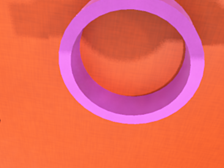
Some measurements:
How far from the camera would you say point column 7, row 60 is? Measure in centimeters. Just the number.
18.8
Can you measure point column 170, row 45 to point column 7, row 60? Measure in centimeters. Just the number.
12.6
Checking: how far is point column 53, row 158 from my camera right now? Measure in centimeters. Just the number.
24.6
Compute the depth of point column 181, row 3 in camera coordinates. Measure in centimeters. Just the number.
14.8
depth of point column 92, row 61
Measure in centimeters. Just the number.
17.8
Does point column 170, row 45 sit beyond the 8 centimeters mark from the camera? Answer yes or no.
yes
